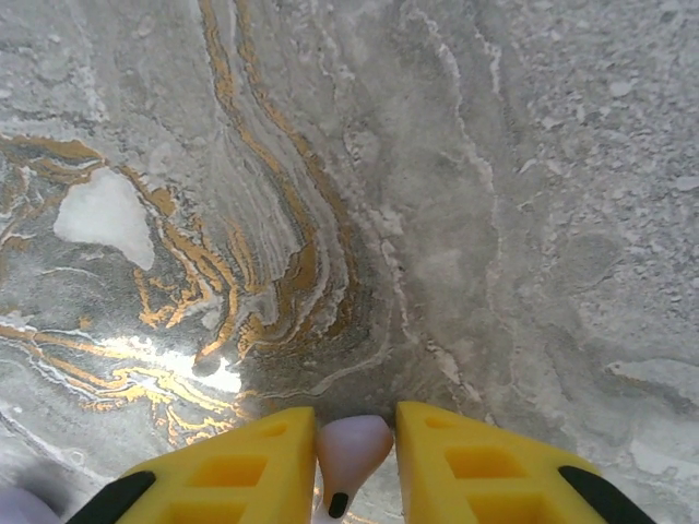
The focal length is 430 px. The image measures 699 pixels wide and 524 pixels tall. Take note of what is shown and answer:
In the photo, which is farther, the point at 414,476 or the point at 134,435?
the point at 134,435

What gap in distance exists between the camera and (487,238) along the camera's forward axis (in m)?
0.085

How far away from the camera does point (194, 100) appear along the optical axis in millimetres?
81

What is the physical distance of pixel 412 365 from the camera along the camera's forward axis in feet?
0.299

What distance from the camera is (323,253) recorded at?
8.7 cm

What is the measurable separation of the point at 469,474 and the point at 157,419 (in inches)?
2.69

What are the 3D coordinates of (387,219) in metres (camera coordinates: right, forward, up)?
(0.007, 0.085, 0.008)

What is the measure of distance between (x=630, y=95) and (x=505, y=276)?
0.132 ft

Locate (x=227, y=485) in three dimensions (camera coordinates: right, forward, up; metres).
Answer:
(-0.021, 0.072, -0.038)

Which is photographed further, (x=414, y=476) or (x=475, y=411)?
(x=475, y=411)

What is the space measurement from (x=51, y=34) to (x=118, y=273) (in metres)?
0.047

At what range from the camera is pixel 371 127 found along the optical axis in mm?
81

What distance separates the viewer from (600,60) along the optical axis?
0.252 ft

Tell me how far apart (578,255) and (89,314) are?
0.103 metres

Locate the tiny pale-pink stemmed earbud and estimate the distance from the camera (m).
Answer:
(352,456), 0.087 m

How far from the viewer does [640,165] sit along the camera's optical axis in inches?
3.17

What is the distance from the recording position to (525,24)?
7.6 cm
